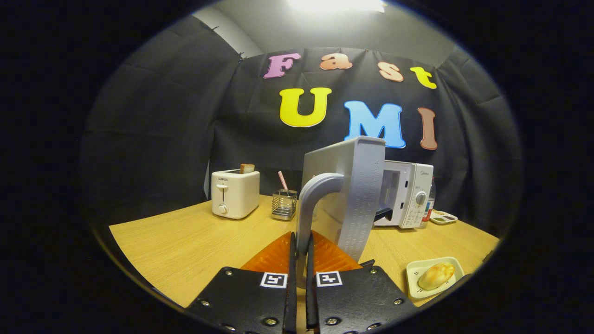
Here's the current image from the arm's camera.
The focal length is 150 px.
Distance between the surface at <389, 99> and the microwave at <408, 195> please
Answer:
652 millimetres.
I need to know if the microwave at <408, 195> is closer than 200 millimetres to the camera. True or false?
Answer:
False.
Tell me which of the surface at <327, 92> and the surface at <326, 278> sits nearer to the lens.
Answer:
The surface at <326, 278>.
Could you estimate how far the surface at <285, 250> is from the camera?
Answer:
102 millimetres.
Is the surface at <407, 112> out past 300 millimetres from the camera? True or false?
Answer:
True.
What's the depth of the surface at <389, 99> in this frame?
Answer:
663 millimetres.
When you look at this picture and think about how far things are from the camera, which would you say is nearer, the surface at <306, 222> or the surface at <317, 270>?
Answer:
The surface at <317, 270>.
